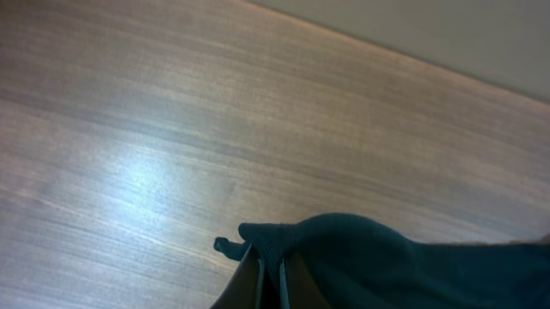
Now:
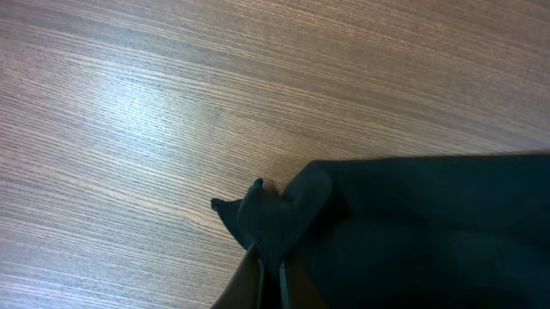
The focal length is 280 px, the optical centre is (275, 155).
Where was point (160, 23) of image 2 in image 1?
[197, 128]
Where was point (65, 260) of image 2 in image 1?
[114, 291]
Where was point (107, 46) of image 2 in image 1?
[162, 142]
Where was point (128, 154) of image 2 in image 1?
[168, 213]
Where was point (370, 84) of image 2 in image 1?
[335, 168]
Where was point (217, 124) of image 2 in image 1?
[231, 193]
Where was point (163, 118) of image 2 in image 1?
[195, 189]
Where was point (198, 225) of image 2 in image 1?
[213, 266]
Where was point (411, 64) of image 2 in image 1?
[361, 155]
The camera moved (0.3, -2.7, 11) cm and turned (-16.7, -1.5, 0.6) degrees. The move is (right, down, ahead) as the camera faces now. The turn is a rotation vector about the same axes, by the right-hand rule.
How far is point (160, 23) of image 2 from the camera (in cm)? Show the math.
In image 1: (197, 128)
Lens distortion: small
With the camera's turn undone = (197, 128) rotated by (16.7, 1.5, -0.6) degrees = (199, 42)
Parallax in x = 199 - 160 = 39 px
Pixels from centre = 199 - 275 = -76 px
Depth = (focal length · move right - pixels from centre · move ahead) / parallax = (280 · 0.3 - (-76) · 11) / 39 = (84 - (-836)) / 39 = 920 / 39 = 23.6 cm
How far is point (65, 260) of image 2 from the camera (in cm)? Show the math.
In image 1: (114, 291)
Lens distortion: small
With the camera's turn undone = (114, 291) rotated by (16.7, 1.5, -0.6) degrees = (138, 201)
Parallax in x = 138 - 65 = 73 px
Pixels from centre = 138 - 275 = -137 px
Depth = (focal length · move right - pixels from centre · move ahead) / parallax = (280 · 0.3 - (-137) · 11) / 73 = (84 - (-1507)) / 73 = 1591 / 73 = 21.8 cm
